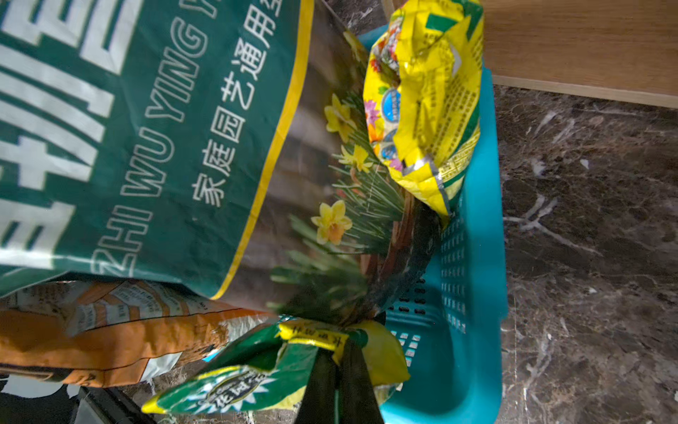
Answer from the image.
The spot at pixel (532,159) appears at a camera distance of 214 mm.
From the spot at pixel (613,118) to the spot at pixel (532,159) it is 60 mm.
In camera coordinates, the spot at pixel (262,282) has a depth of 100 mm.
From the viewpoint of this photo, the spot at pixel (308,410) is 62 mm away.
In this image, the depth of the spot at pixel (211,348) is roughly 181 mm.
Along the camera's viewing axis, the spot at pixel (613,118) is 194 mm out.
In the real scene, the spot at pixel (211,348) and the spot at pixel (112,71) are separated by 174 mm, point to point.
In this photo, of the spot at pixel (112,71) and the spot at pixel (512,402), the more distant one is the spot at pixel (512,402).
